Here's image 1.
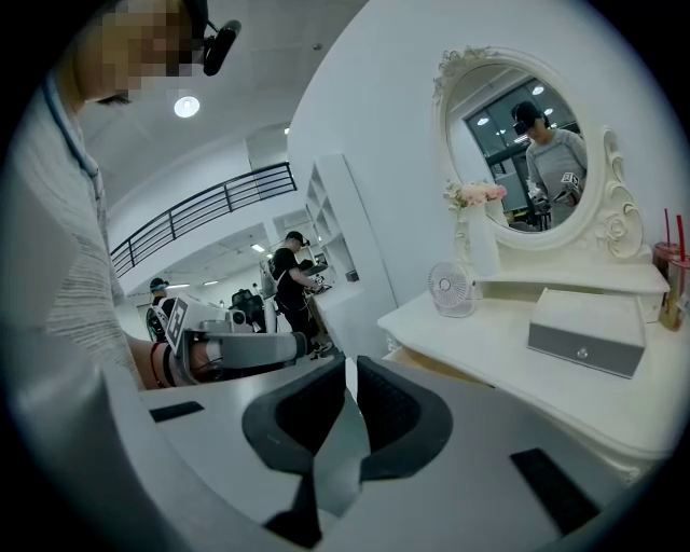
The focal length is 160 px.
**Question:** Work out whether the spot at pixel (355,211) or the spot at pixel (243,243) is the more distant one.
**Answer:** spot at pixel (243,243)

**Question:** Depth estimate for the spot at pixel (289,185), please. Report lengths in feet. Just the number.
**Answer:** 11.0

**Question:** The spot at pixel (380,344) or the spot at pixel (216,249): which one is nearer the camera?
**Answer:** spot at pixel (380,344)

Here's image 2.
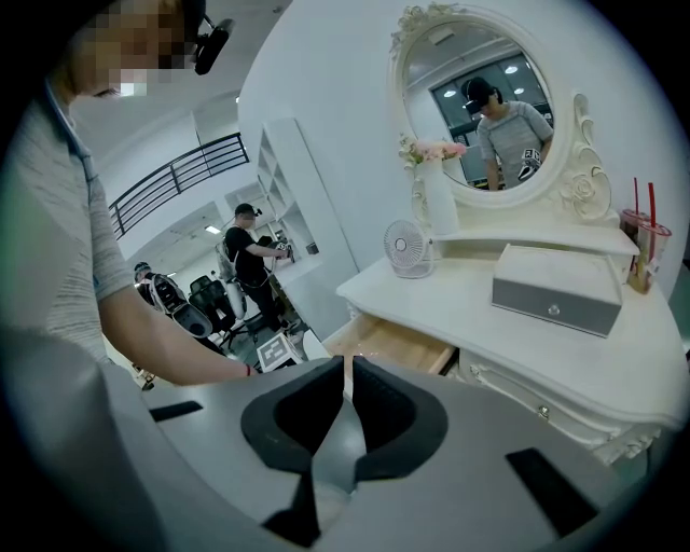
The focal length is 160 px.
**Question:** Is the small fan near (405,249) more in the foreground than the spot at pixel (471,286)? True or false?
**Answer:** False

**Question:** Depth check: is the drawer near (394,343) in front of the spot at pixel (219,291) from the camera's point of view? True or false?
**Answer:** True

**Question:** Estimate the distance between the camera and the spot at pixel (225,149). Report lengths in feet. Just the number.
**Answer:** 7.8

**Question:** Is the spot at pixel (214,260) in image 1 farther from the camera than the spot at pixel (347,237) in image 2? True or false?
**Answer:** True

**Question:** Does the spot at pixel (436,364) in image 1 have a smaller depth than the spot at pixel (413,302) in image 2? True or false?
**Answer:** False

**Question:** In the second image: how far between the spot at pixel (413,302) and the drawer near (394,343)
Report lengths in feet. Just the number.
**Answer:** 0.5

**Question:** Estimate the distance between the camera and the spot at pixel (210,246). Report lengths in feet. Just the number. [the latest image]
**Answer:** 11.2

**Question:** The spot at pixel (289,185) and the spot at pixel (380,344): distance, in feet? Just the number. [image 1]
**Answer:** 12.2

